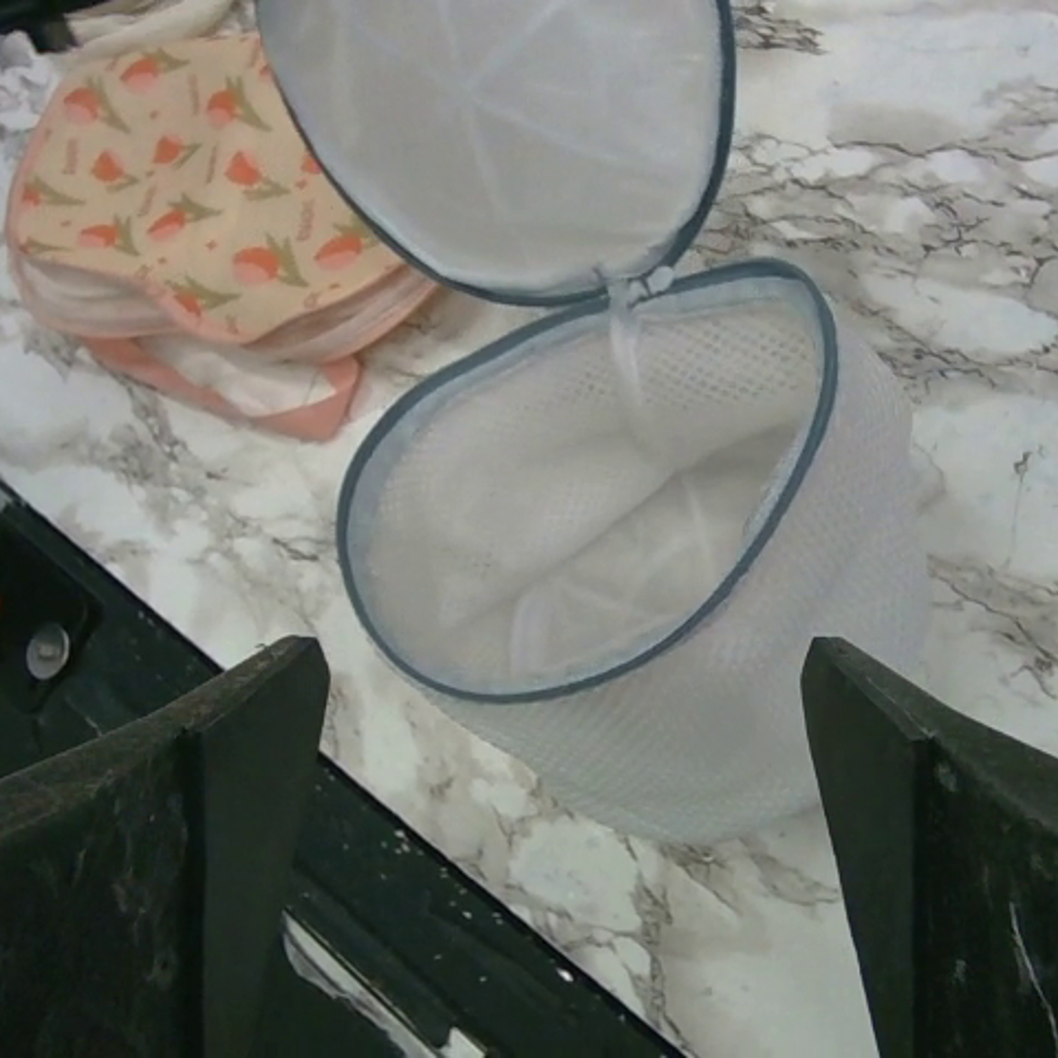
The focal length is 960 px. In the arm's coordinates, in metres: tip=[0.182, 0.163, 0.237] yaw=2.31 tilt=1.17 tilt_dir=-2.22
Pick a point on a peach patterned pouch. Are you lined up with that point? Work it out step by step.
Peach patterned pouch: at (195, 254)
Spot straight below the gripper: (744, 704)
Error right in the image ≈ -0.291 m
Error up in the image ≈ 0.241 m
Image right, in the arm's axes = (cos(yaw), sin(yaw)) = (cos(2.31), sin(2.31)) = (-0.674, 0.739)
Image up, in the arm's axes = (-sin(yaw), cos(yaw)) = (-0.739, -0.674)
Move = error right * image right + error up * image up = -0.291 * (-0.674, 0.739) + 0.241 * (-0.739, -0.674) = (0.018, -0.377) m
New position = tip + move = (0.182, 0.163) + (0.018, -0.377) = (0.200, -0.214) m
Length of the move = sqrt(0.018^2 + (-0.377)^2) = 0.377 m
Lined up (within 0.02 m)? 0.377 >= 0.02, so no
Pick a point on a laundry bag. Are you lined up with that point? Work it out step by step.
Laundry bag: at (624, 516)
Spot straight below the gripper: (744, 704)
Error right in the image ≈ -0.062 m
Error up in the image ≈ 0.078 m
Image right, in the arm's axes = (cos(yaw), sin(yaw)) = (cos(2.31), sin(2.31)) = (-0.674, 0.739)
Image up, in the arm's axes = (-sin(yaw), cos(yaw)) = (-0.739, -0.674)
Move = error right * image right + error up * image up = -0.062 * (-0.674, 0.739) + 0.078 * (-0.739, -0.674) = (-0.016, -0.098) m
New position = tip + move = (0.182, 0.163) + (-0.016, -0.098) = (0.166, 0.065) m
Length of the move = sqrt((-0.016)^2 + (-0.098)^2) = 0.099 m
Lined up (within 0.02 m)? 0.099 >= 0.02, so no
